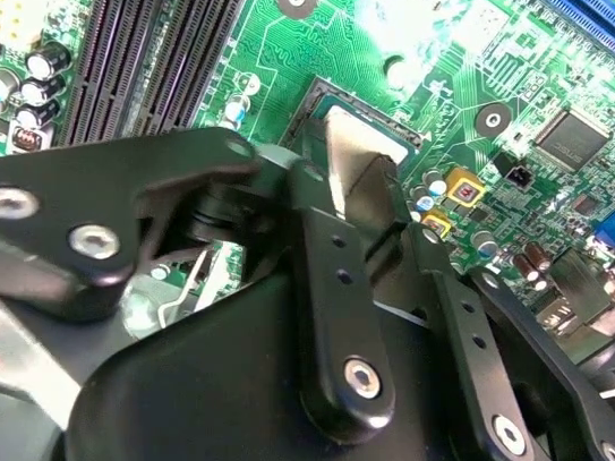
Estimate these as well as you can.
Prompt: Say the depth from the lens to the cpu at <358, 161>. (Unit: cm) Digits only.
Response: 15.5

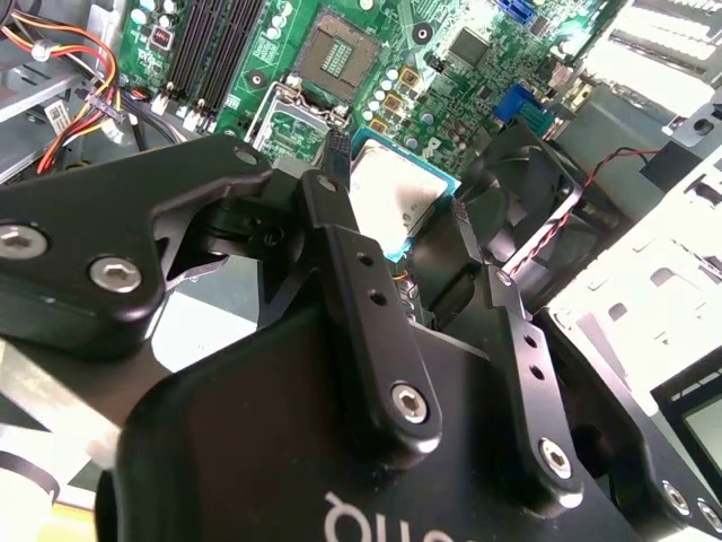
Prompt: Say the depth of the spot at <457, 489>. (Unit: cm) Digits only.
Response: 6.8

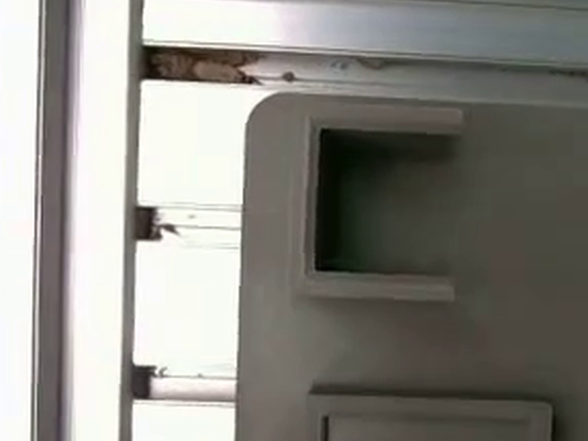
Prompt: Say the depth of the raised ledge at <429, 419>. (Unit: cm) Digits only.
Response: 18.5

